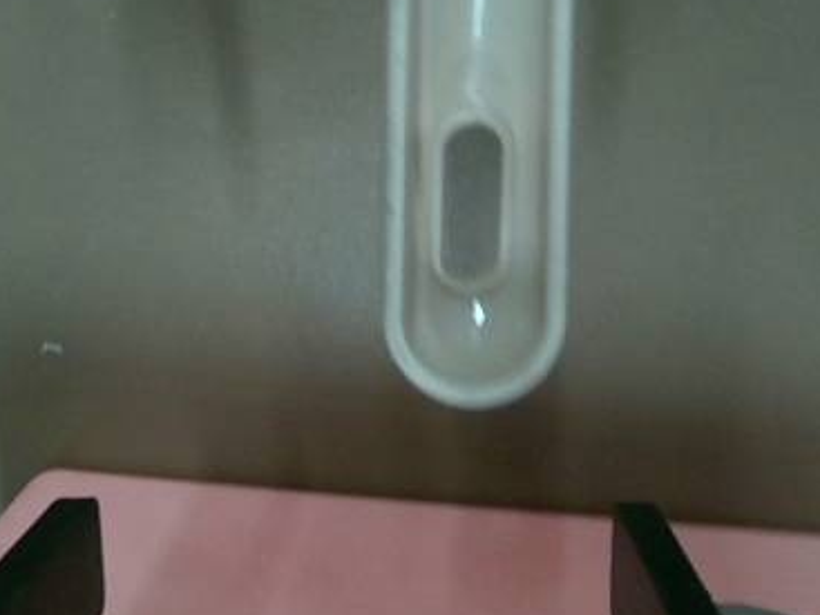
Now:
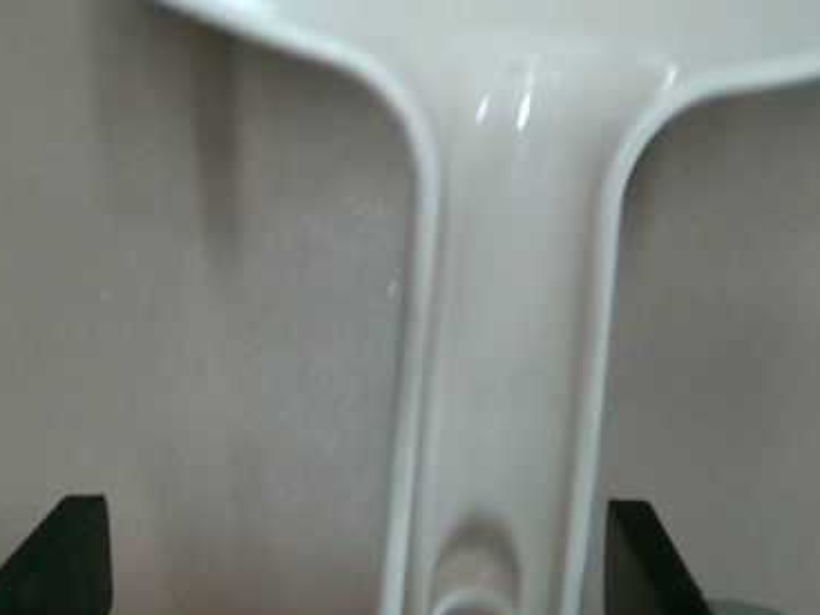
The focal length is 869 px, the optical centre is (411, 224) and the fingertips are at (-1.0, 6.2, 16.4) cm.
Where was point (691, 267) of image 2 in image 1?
out of view
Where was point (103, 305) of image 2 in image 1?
[109, 27]
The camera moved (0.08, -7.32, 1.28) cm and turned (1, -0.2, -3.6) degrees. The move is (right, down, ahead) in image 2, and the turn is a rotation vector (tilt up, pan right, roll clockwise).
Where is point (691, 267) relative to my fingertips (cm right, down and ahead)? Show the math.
Same point in image 1: out of view, so can't triangulate
Estimated depth ≈ 19.9 cm
Right of the camera = (x - centre x) × depth / focal length = (691 - 411) × 19.9 / 869 = 6.4 cm
Down from the camera = (y - centre y) × depth / focal length = (267 - 224) × 19.9 / 869 = 1.0 cm
Offset = (right, down, depth) - fingertips = (6.4, 1.0, 19.9) - (-1.0, 6.2, 16.4) = (7.4, -5.2, 3.5) cm
Would the fingertips close on that exact spot? no
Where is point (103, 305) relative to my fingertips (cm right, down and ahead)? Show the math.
Same point in image 1: (109, 27)
Lens distortion: small
With the camera's turn undone = (109, 27) rotated by (-1, 0.2, 3.6) degrees = (126, 25)
Parallax in y = 25 - 305 = -280 px
Pixels from centre = 25 - 224 = -199 px
Depth = (focal length × move down - pixels from centre × move ahead) / parallax = (869 × (-7.32) - (-199) × 1.28) / (-280) = (-6361.08 - (-254.72)) / (-280) = -6106.36 / (-280) = 21.8 cm
Right of the camera = (x - centre x) × depth / focal length = (103 - 411) × 21.8 / 869 = -7.7 cm
Down from the camera = (y - centre y) × depth / focal length = (305 - 224) × 21.8 / 869 = 2.0 cm
Offset = (right, down, depth) - fingertips = (-7.7, 2.0, 21.8) - (-1.0, 6.2, 16.4) = (-6.7, -4.2, 5.4) cm
Would the fingertips close on that exact spot? no
